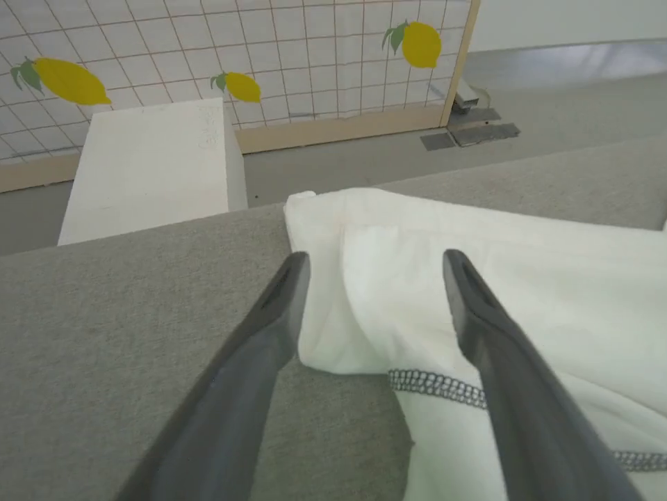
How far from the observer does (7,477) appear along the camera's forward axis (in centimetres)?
13.5

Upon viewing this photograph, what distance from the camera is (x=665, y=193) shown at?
0.207 metres

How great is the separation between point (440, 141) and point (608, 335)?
2.271 feet

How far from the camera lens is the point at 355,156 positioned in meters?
0.745

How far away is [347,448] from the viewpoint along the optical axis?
0.132 m

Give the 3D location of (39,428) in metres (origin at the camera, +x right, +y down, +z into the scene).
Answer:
(-0.120, 0.073, 0.144)

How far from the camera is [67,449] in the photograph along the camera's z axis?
139mm

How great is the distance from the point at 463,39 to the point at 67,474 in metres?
0.762

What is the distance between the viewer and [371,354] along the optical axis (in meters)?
0.146

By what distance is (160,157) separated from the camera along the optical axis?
0.539 m

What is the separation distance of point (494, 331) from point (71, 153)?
2.617ft

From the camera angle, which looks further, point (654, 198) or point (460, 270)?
point (654, 198)

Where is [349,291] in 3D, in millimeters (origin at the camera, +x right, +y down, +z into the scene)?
(7, 19, 156)

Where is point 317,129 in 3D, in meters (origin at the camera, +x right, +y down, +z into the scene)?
(-0.033, -0.259, 0.715)

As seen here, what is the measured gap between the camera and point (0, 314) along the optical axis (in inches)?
7.05

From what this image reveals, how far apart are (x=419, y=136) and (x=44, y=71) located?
68.6 centimetres

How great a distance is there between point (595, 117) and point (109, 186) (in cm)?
110.5

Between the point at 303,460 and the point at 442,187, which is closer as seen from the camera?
the point at 303,460

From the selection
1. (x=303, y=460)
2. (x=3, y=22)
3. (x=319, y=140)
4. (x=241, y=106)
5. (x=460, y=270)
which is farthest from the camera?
(x=319, y=140)

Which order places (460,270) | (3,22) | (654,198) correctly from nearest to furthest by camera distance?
1. (460,270)
2. (654,198)
3. (3,22)

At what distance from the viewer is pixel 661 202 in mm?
203

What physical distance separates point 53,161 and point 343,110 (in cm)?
55.4

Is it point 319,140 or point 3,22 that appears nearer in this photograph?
point 3,22
